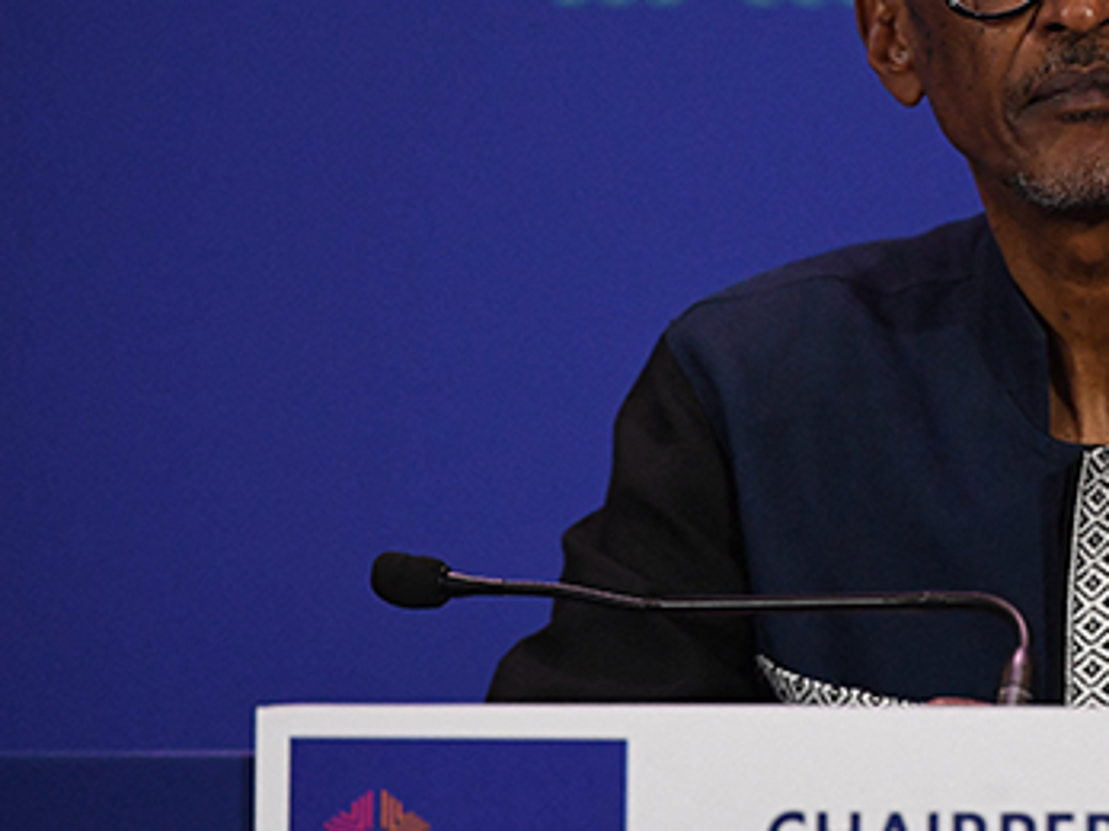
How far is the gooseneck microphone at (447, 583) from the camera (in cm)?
447.4
